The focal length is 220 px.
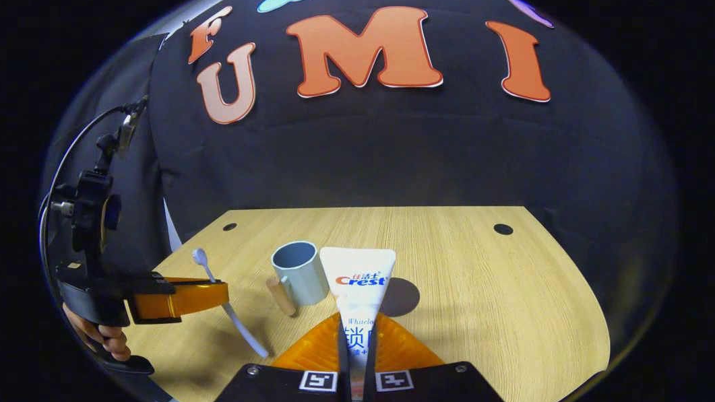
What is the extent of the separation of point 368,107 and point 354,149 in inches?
5.37

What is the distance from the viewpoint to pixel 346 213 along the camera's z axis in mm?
644

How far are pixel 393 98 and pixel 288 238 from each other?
49.4 centimetres

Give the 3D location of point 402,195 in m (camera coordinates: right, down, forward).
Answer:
(0.131, -0.019, 0.616)

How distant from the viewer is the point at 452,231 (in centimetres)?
48.1

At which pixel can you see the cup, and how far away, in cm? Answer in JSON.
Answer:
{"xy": [300, 273], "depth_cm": 27.9}

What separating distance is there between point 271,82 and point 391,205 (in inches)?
21.98

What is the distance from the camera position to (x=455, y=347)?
0.662ft

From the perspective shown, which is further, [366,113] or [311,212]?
[311,212]

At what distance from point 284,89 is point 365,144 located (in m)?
0.300

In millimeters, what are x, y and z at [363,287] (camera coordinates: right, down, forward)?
(4, 65, 132)

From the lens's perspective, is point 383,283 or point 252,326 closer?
point 383,283

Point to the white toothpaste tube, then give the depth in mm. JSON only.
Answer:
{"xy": [358, 283], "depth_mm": 134}

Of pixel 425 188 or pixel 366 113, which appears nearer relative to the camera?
pixel 366 113

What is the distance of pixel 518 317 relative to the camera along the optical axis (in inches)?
8.37

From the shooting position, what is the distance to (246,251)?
519 millimetres

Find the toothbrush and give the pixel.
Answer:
(226, 306)

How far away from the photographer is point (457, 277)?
33.5cm

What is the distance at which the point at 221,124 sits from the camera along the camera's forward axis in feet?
2.036

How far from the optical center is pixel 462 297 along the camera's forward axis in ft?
0.946
